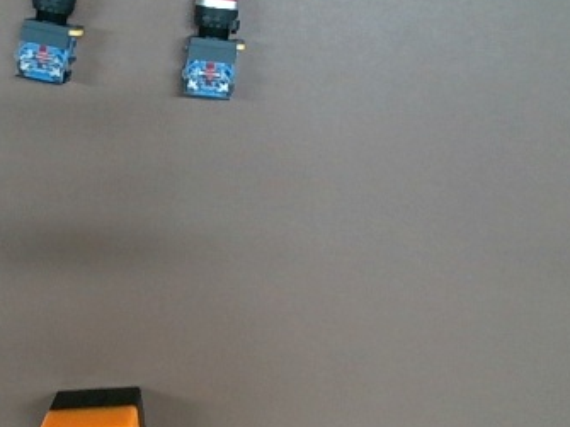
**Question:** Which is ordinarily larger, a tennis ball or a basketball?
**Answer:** A basketball is ordinarily larger than a tennis ball.

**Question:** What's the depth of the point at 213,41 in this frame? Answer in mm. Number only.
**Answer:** 438

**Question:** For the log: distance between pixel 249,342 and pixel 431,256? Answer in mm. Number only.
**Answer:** 155

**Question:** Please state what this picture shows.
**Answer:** The picture shows two small components with blue and dark grey bodies near the top left of a plain grey surface, and part of an orange and black object at the bottom left.

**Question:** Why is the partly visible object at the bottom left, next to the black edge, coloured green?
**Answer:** That object is orange, not green.

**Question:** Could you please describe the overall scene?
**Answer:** The scene is a plain greyish surface, most of which is empty, particularly on the right side. Two similar components with blue ends lie near the upper left, both partly cut off by the top edge. Part of an orange and black object enters the view at the lower left.

